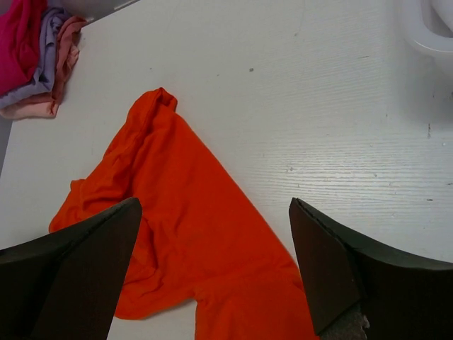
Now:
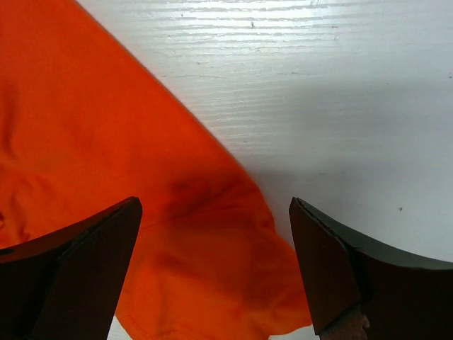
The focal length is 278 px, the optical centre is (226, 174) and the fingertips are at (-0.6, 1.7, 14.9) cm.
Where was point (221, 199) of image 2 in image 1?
[274, 267]
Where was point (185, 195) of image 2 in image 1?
[254, 263]
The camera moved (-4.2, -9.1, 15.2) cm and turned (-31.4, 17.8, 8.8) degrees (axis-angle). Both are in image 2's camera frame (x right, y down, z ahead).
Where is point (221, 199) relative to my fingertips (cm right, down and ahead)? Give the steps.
In image 1: (274, 267)
Lens distortion: small
Without the rotation = (274, 267) rotated by (31.4, -17.8, -8.8) degrees = (186, 108)
Parallax in y = 108 − 199 = -91 px
Pixels from centre = 108 − 174 = -66 px
Depth = (focal length × move down − pixels from centre × move ahead) / parallax = (278 × (-9.1) − (-66) × 15.2) / (-91) = (-2529.8 − (-1003.2)) / (-91) = -1526.6 / (-91) = 16.8 cm
Right of the camera = (x − centre x) × depth / focal length = (221 − 226) × 16.8 / 278 = -0.3 cm
Down from the camera = (y − centre y) × depth / focal length = (199 − 174) × 16.8 / 278 = 1.5 cm
From the fingertips = (right, down, depth) − fingertips = (-0.3, 1.5, 16.8) − (-0.6, 1.7, 14.9) = (0.3, -0.2, 1.9) cm
Between the fingers? maybe
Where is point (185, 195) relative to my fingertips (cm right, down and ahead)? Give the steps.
In image 1: (254, 263)
Lens distortion: small
Without the rotation = (254, 263) rotated by (31.4, -17.8, -8.8) degrees = (166, 108)
Parallax in y = 108 − 195 = -87 px
Pixels from centre = 108 − 174 = -66 px
Depth = (focal length × move down − pixels from centre × move ahead) / parallax = (278 × (-9.1) − (-66) × 15.2) / (-87) = (-2529.8 − (-1003.2)) / (-87) = -1526.6 / (-87) = 17.5 cm
Right of the camera = (x − centre x) × depth / focal length = (185 − 226) × 17.5 / 278 = -2.6 cm
Down from the camera = (y − centre y) × depth / focal length = (195 − 174) × 17.5 / 278 = 1.3 cm
From the fingertips = (right, down, depth) − fingertips = (-2.6, 1.3, 17.5) − (-0.6, 1.7, 14.9) = (-2.0, -0.4, 2.6) cm
Between the fingers? no
